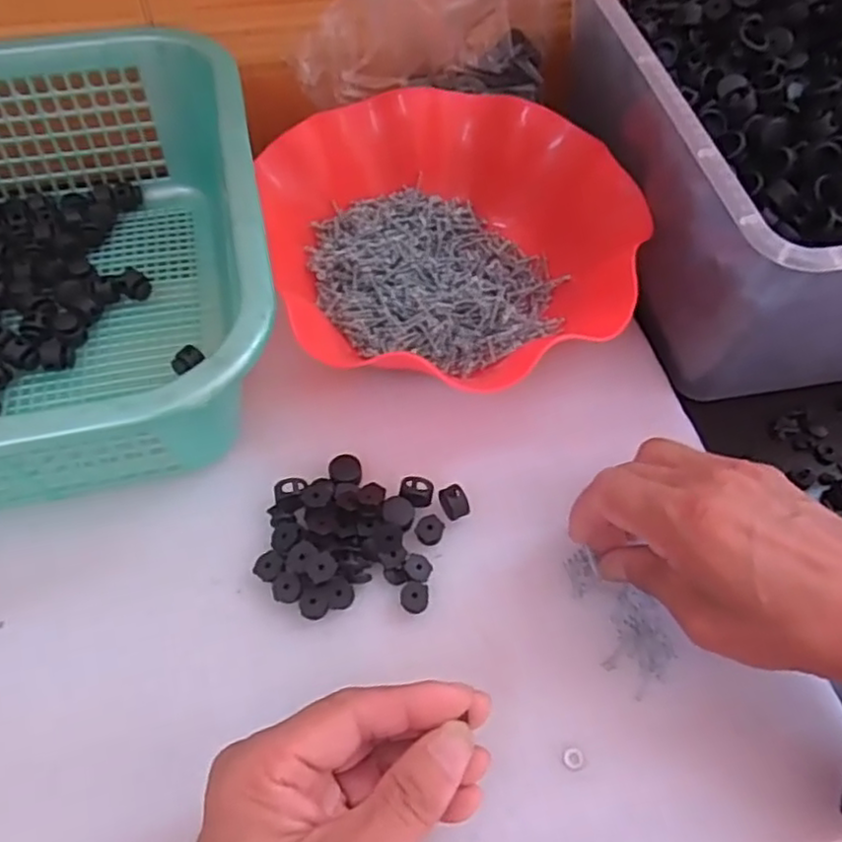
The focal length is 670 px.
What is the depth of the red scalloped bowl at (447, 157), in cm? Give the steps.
Edge pixels: (265, 224), (652, 224)
True size ≈ 23.4 cm
Size in pixels = 652 − 265 = 387 px
Depth = focal length × true size / size in pixels = 670 × 23.4 / 387 = 40.5 cm
